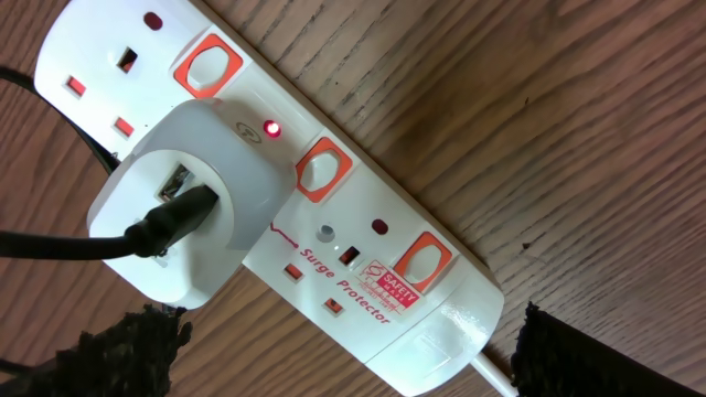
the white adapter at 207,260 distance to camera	10.9 centimeters
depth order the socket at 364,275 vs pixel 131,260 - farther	The socket at 364,275
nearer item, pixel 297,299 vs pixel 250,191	Pixel 250,191
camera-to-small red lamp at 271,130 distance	12.9 centimeters
